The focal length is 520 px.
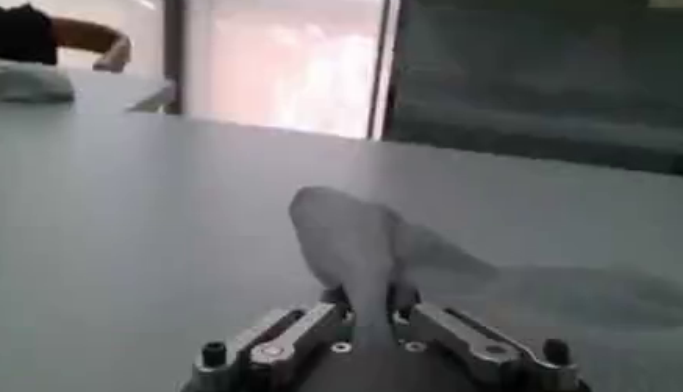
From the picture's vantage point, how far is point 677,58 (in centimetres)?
144.9

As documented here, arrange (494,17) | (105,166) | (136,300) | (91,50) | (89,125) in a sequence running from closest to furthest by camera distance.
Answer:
(136,300) → (105,166) → (89,125) → (494,17) → (91,50)

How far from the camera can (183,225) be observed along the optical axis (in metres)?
0.378

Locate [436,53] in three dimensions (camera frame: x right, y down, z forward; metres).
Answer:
(0.275, -0.410, 1.471)

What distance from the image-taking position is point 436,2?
1.417 m

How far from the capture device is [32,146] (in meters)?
0.488

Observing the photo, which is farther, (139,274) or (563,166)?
(563,166)

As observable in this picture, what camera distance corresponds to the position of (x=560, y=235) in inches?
17.17

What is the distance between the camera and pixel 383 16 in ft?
5.388

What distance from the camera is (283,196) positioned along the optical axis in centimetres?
44.5

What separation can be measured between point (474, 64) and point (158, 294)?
1.351 metres

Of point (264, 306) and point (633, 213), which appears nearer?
point (264, 306)

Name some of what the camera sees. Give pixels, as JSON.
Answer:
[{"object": "grey fabric", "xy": [360, 253]}]

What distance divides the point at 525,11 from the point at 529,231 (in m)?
1.180

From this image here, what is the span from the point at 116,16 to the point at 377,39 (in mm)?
890

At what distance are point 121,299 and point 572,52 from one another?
58.16 inches

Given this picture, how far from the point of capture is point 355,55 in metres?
1.707

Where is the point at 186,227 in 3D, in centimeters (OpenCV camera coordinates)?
(-11.3, 2.2, 37.6)
